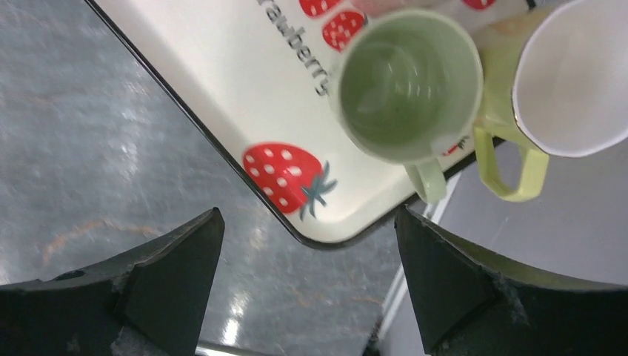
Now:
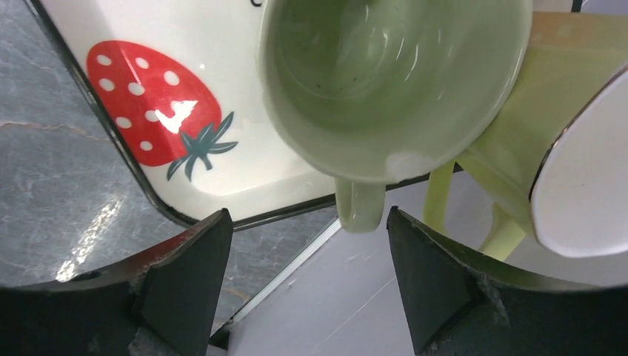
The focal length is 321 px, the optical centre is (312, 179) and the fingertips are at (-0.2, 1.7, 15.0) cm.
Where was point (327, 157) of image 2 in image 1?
[398, 157]
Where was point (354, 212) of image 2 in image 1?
[426, 183]
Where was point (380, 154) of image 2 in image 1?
[426, 144]
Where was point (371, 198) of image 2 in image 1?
[432, 170]
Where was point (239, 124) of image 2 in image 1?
[334, 168]
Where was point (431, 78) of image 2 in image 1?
[442, 91]
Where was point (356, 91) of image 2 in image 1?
[400, 117]
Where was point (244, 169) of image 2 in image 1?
[345, 198]
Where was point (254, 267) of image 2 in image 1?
[378, 272]
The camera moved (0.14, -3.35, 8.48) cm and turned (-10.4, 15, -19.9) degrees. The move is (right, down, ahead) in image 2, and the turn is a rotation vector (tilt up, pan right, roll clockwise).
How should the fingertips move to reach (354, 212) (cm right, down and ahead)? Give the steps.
In image 1: (426, 183)
Lens distortion: small
Corrected for the turn = (426, 183) rotated by (10.4, -15, 19.9) degrees = (341, 149)
Parallax in y = 149 − 212 = -63 px
Pixels from centre = 149 − 179 = -30 px
Depth = (focal length × move down − pixels from centre × move ahead) / parallax = (321 × (-3.35) − (-30) × 8.48) / (-63) = (-1075.35 − (-254.4)) / (-63) = -820.95 / (-63) = 13.0 cm
Right of the camera = (x − centre x) × depth / focal length = (354 − 312) × 13.0 / 321 = 1.7 cm
Down from the camera = (y − centre y) × depth / focal length = (212 − 179) × 13.0 / 321 = 1.3 cm
From the fingertips = (right, down, depth) − fingertips = (1.7, 1.3, 13.0) − (-0.2, 1.7, 15.0) = (1.9, -0.4, -2.0) cm
Between the fingers? maybe
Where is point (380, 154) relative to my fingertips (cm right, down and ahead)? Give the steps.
In image 1: (426, 144)
Lens distortion: small
Corrected for the turn = (426, 144) rotated by (10.4, -15, 19.9) degrees = (355, 114)
Parallax in y = 114 − 154 = -40 px
Pixels from centre = 114 − 179 = -65 px
Depth = (focal length × move down − pixels from centre × move ahead) / parallax = (321 × (-3.35) − (-65) × 8.48) / (-40) = (-1075.35 − (-551.2)) / (-40) = -524.15 / (-40) = 13.1 cm
Right of the camera = (x − centre x) × depth / focal length = (380 − 312) × 13.1 / 321 = 2.8 cm
Down from the camera = (y − centre y) × depth / focal length = (154 − 179) × 13.1 / 321 = -1.0 cm
From the fingertips = (right, down, depth) − fingertips = (2.8, -1.0, 13.1) − (-0.2, 1.7, 15.0) = (3.0, -2.7, -1.9) cm
Between the fingers? no
